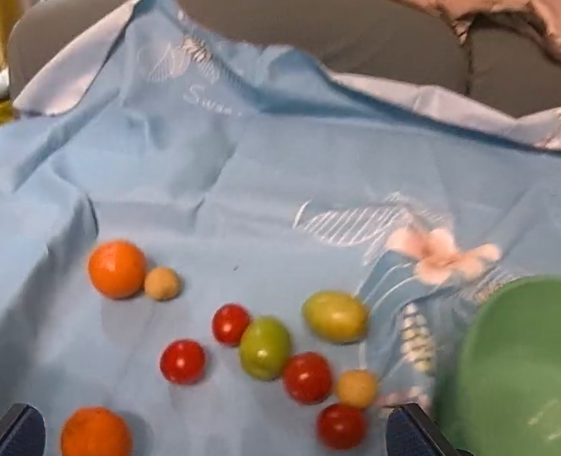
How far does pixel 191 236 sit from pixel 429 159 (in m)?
0.308

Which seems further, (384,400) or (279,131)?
(279,131)

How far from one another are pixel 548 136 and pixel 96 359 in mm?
620

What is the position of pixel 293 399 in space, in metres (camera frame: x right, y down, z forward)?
(0.010, 0.105, 0.240)

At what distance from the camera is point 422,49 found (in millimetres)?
552

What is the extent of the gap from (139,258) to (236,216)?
9.2 cm

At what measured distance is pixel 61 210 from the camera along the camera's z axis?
332mm

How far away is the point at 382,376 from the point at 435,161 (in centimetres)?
31.7

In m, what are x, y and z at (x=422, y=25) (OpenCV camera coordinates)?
(0.222, -0.308, 0.548)

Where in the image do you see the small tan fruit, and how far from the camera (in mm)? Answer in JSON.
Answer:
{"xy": [161, 283], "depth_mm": 285}

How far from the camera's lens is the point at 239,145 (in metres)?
0.485

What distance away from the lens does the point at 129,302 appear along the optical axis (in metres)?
0.293

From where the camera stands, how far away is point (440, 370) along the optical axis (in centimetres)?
23.3

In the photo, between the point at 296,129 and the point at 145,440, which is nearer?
the point at 145,440

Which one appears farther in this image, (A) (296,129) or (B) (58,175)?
(A) (296,129)

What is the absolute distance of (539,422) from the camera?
0.731ft

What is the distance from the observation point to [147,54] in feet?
1.790

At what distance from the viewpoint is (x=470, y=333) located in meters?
0.192
